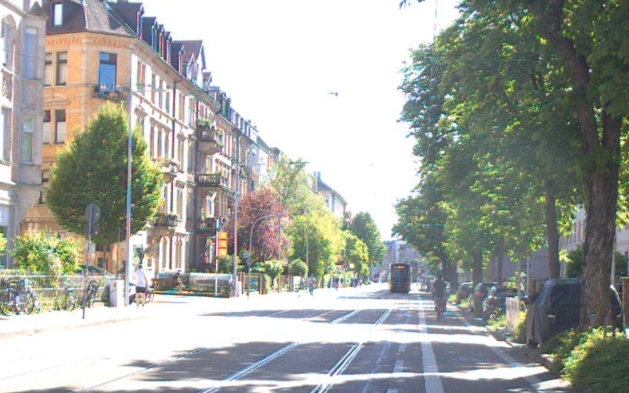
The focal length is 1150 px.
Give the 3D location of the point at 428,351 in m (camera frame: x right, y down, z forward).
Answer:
(2.26, 2.93, 22.62)

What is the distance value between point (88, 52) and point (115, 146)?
16.1 metres

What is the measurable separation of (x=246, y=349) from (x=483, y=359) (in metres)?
4.50

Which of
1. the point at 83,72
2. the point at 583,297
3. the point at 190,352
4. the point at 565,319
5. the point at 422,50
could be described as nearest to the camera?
the point at 190,352

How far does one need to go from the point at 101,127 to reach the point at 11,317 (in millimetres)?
28489

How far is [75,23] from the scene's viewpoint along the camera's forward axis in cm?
7295

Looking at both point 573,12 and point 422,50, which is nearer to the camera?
point 573,12

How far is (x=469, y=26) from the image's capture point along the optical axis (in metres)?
35.3

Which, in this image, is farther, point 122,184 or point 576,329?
point 122,184

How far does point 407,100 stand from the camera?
63038mm

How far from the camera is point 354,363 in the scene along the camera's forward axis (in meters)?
19.3

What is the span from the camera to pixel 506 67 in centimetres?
3048

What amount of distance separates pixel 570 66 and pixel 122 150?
126ft

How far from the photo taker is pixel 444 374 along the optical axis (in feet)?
57.6

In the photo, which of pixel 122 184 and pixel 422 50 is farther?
pixel 422 50

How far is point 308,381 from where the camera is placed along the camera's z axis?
15824mm

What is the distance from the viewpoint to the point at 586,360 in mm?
17575

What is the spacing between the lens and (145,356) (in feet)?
63.9

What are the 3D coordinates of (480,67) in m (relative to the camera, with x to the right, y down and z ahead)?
(4.48, -3.31, 31.18)

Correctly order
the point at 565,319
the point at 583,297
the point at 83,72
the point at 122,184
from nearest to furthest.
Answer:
the point at 583,297, the point at 565,319, the point at 122,184, the point at 83,72

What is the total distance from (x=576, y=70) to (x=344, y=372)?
8049mm

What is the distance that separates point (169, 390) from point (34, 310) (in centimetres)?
2213

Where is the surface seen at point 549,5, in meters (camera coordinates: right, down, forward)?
(4.21, -3.25, 20.76)
